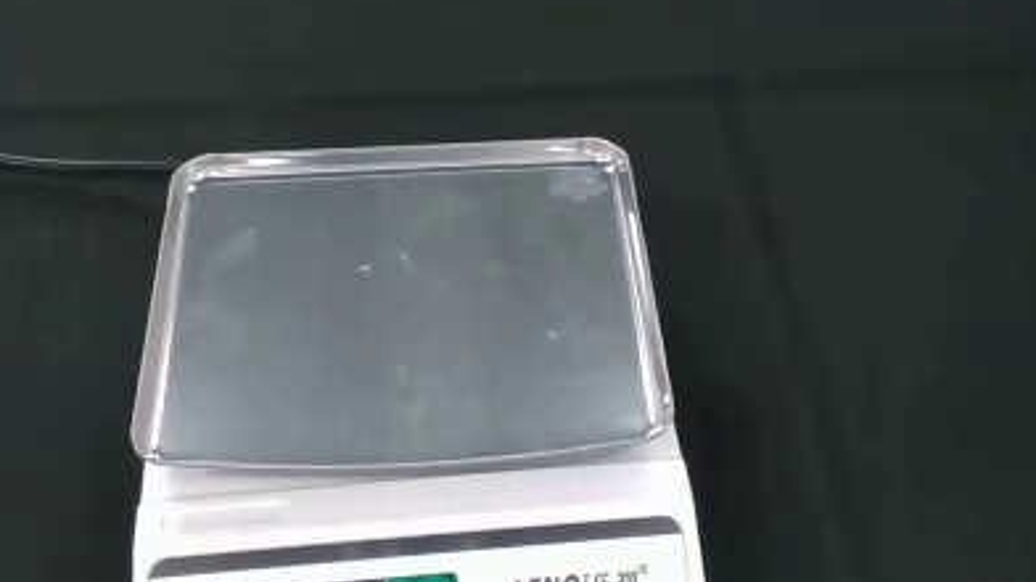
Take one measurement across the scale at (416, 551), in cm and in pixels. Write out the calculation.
Real span ≈ 18.3 cm
Opposite edges: (144, 476), (677, 451)
Span in pixels = sqrt((677 - 144)^2 + (476 - 451)^2) = 534 px
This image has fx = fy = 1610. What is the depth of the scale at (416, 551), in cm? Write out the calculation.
Distance from the camera = focal length * real span / span in pixels = 1610 * 18.3 / 534 = 55.2 cm
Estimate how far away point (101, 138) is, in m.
0.78
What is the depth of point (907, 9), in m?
0.84
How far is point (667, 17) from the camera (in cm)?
84.3
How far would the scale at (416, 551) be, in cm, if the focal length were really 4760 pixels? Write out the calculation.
Distance from the camera = focal length * real span / span in pixels = 4760 * 18.3 / 534 = 163.1 cm
